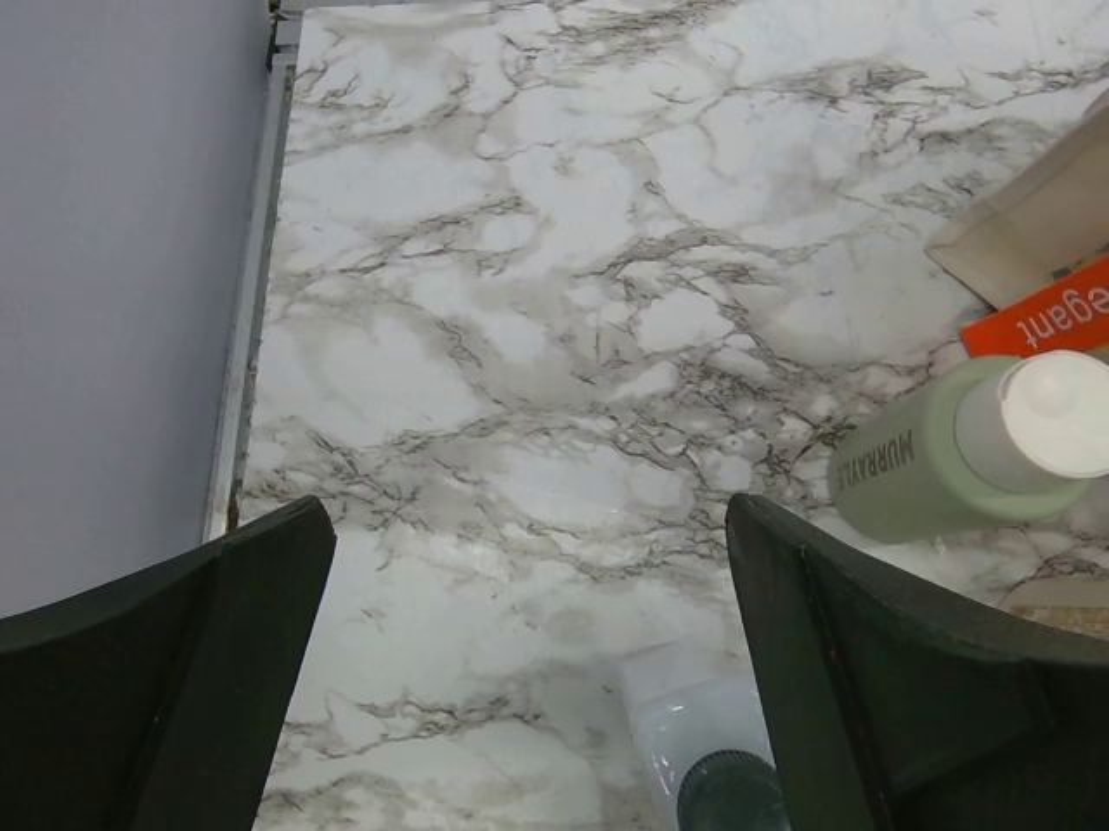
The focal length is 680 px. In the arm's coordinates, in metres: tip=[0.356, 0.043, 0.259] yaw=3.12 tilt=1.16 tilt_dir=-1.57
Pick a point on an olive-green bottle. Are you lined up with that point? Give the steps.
Olive-green bottle: pixel (998, 442)
Going straight down, the gripper lands at: (564, 580)
Offset right in the image ≈ 0.162 m
Offset up in the image ≈ 0.038 m
Image right, in the arm's axes = (cos(yaw), sin(yaw)) = (cos(3.12), sin(3.12)) = (-1.000, 0.022)
Image up, in the arm's axes = (-sin(yaw), cos(yaw)) = (-0.022, -1.000)
Move = offset right · image right + offset up · image up = 0.162 · (-1.000, 0.022) + 0.038 · (-0.022, -1.000) = (-0.163, -0.034) m
Goal = tip + move = (0.356, 0.043) + (-0.163, -0.034) = (0.193, 0.009) m
Length of the move = √((-0.163)² + (-0.034)²) = 0.167 m
Lined up (within 0.02 m)? 0.167 ≥ 0.02, so no
